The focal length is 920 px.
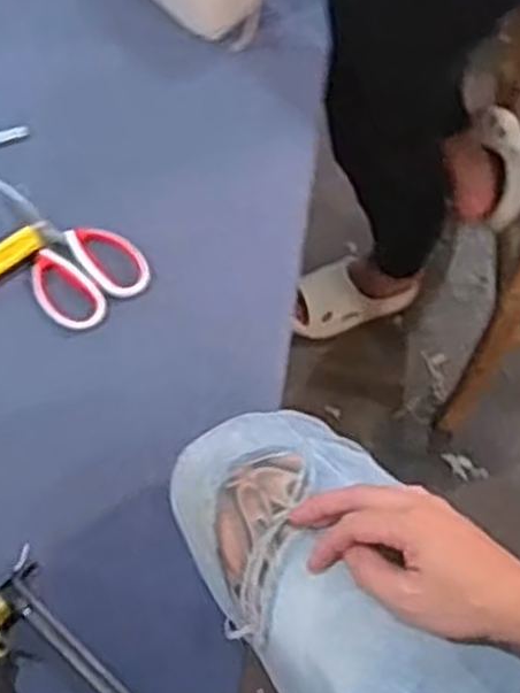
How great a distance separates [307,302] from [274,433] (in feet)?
3.290

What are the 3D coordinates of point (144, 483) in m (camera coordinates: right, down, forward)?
(-0.099, 0.118, 0.780)

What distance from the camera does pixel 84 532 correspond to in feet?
2.462

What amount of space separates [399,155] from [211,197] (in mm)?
489

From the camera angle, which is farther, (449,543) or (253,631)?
(253,631)

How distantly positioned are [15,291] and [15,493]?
7.63 inches

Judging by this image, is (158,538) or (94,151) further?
(94,151)

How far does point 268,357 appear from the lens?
85.1 centimetres

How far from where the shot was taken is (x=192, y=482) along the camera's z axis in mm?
690

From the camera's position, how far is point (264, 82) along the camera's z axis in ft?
3.140

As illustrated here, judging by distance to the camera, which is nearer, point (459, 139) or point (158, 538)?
point (158, 538)

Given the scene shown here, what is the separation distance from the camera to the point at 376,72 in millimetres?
1224

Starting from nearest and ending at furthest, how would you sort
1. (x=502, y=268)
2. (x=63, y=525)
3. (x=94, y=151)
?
1. (x=63, y=525)
2. (x=94, y=151)
3. (x=502, y=268)

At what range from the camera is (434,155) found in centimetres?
133.2

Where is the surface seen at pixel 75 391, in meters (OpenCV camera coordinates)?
(-0.162, 0.041, 0.810)

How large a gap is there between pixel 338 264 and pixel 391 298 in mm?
111

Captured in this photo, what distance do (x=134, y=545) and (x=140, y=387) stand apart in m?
0.145

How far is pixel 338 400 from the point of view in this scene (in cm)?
162.6

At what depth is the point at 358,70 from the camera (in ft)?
3.983

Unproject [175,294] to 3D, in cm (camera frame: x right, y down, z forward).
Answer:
(-7.8, -4.5, 86.1)

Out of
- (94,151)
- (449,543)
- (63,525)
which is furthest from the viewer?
(94,151)

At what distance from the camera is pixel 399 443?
159.6 centimetres

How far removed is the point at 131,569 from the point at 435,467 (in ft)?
3.071
